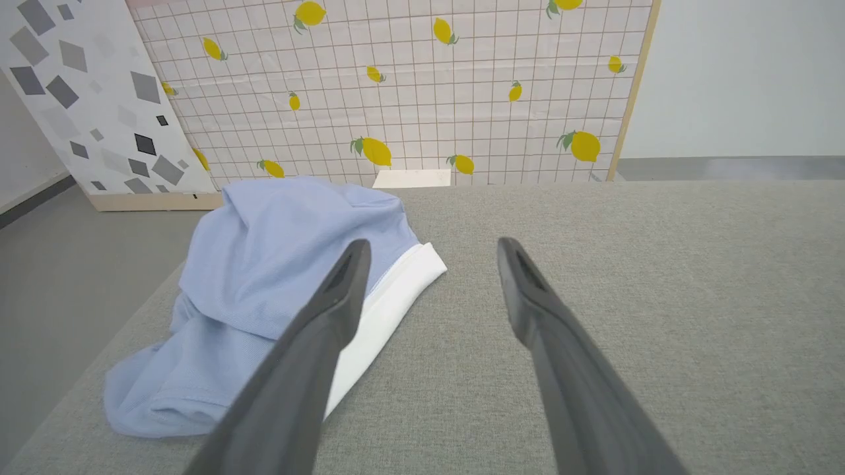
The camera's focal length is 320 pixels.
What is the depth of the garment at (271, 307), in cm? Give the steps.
True span ≈ 25.0 cm
Edge pixels: (169, 435), (367, 189)
Span in pixels = √((367 - 169)² + (435 - 189)²) = 316 px
Depth = focal length · true span / span in pixels = 320 · 25.0 / 316 = 25.3 cm
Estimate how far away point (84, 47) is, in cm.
82.0
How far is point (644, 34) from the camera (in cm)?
71.9
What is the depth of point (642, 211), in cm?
35.9
